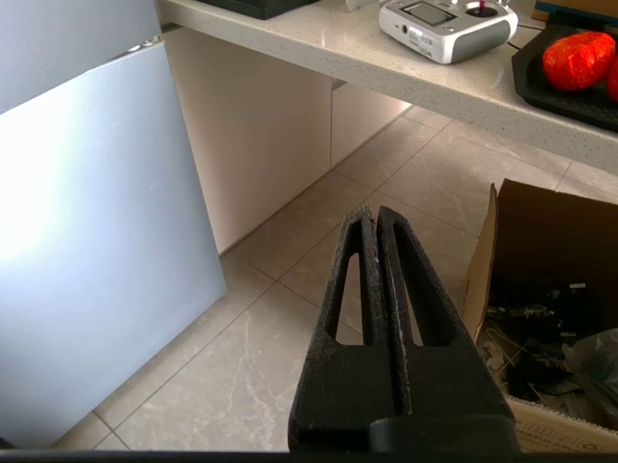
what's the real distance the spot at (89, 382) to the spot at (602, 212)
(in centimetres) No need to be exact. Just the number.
136
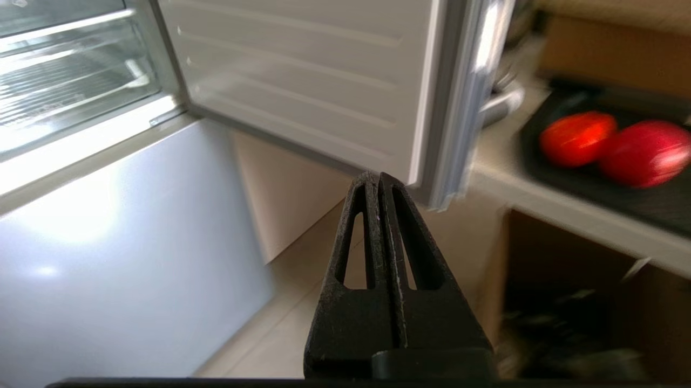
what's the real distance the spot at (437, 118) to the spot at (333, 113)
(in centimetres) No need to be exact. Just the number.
16
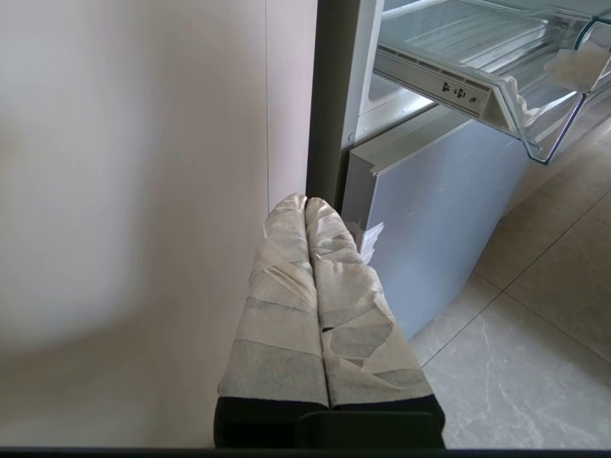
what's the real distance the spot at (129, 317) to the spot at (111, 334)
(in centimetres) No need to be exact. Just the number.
3
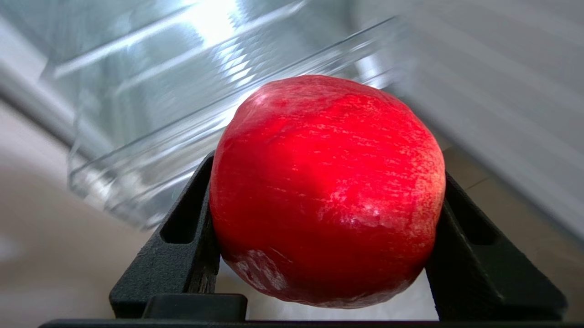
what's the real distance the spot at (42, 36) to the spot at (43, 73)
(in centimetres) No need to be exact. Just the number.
6
